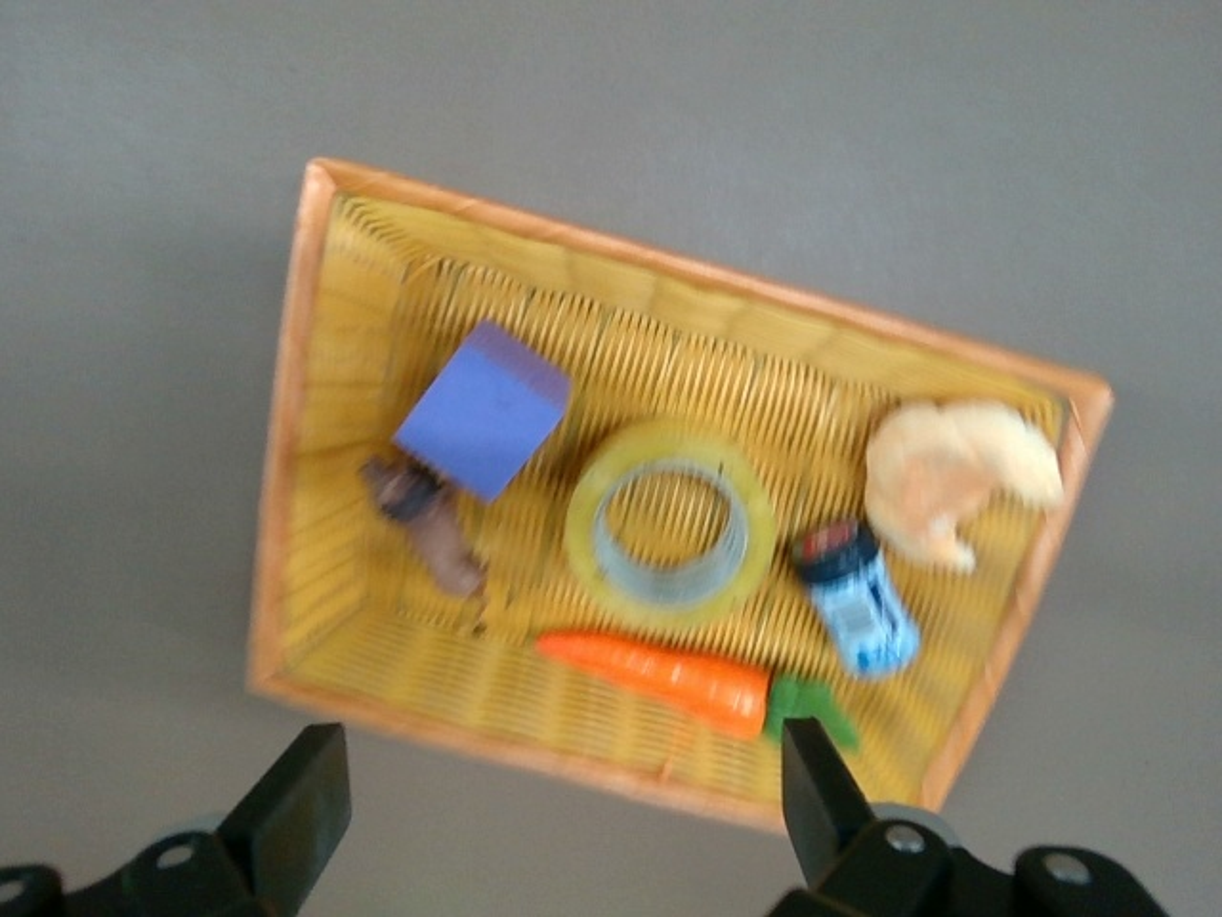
- Does the tape have a width larger than 20cm? (yes/no)
- No.
- Find the depth of the tape. In cm, please.
- ~40.9cm.
- How far does the yellow basket lie from the point of view of this shot (cm)?
- ~40.7cm.
